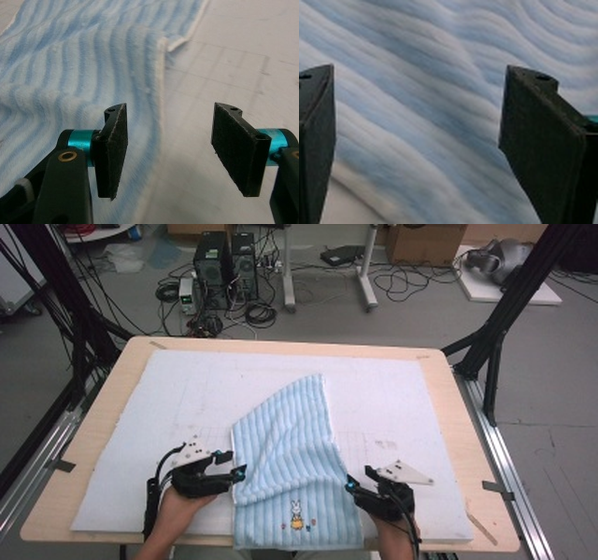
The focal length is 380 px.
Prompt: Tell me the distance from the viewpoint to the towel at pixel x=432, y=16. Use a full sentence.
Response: From the lens, the towel at pixel x=432, y=16 is about 181 millimetres away.

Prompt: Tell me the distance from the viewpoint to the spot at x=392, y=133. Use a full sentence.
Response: From the lens, the spot at x=392, y=133 is about 137 millimetres away.

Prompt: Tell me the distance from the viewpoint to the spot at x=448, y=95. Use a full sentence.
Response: From the lens, the spot at x=448, y=95 is about 163 millimetres away.

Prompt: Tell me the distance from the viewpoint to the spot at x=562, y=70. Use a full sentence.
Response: From the lens, the spot at x=562, y=70 is about 200 millimetres away.

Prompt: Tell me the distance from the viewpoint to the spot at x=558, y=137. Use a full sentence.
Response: From the lens, the spot at x=558, y=137 is about 83 millimetres away.

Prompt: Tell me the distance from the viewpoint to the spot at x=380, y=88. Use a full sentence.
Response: From the lens, the spot at x=380, y=88 is about 158 millimetres away.

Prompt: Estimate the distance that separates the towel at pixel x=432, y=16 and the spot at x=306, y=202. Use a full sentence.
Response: The distance separating the towel at pixel x=432, y=16 and the spot at x=306, y=202 is roughly 127 millimetres.

